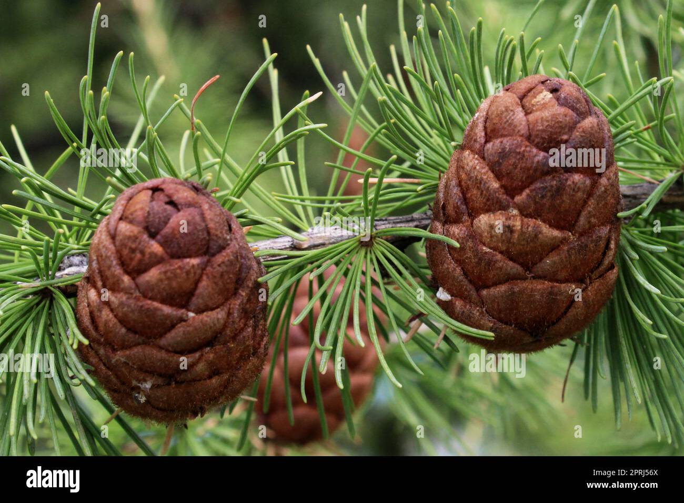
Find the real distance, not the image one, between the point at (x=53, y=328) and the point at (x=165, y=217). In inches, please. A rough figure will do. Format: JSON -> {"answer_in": 1}
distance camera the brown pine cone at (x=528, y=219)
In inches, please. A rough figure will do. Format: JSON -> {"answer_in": 5}
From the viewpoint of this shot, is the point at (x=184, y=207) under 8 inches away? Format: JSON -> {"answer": true}
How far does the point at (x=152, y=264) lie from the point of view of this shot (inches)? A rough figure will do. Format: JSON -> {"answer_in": 4}
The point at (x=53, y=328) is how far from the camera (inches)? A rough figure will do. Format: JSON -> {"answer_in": 5}
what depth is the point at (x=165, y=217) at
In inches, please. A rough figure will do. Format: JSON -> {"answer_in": 4}
